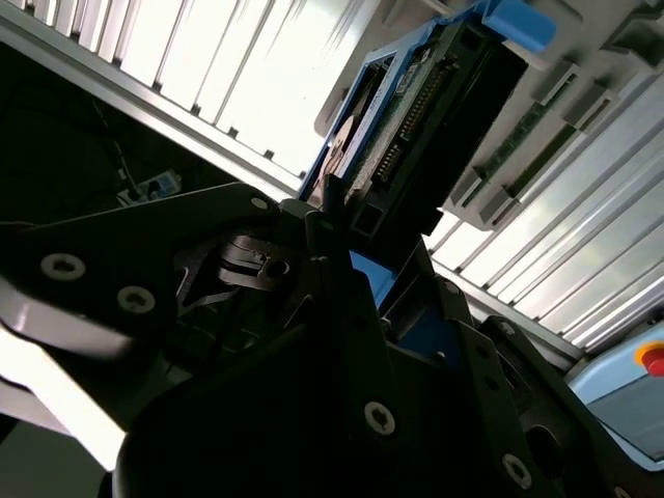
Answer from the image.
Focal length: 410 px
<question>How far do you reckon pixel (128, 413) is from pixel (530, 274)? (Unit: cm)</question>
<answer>I get 46.1 cm.</answer>
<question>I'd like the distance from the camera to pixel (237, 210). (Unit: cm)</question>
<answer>The camera is 10.4 cm from pixel (237, 210).</answer>
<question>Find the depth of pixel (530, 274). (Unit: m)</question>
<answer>Pixel (530, 274) sits about 0.450 m away.</answer>
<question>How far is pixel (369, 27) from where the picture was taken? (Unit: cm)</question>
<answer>Estimated at 33.3 cm.</answer>
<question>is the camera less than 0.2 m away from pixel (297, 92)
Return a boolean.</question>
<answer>false</answer>
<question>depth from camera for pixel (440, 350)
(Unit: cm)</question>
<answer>Close to 10.3 cm.</answer>
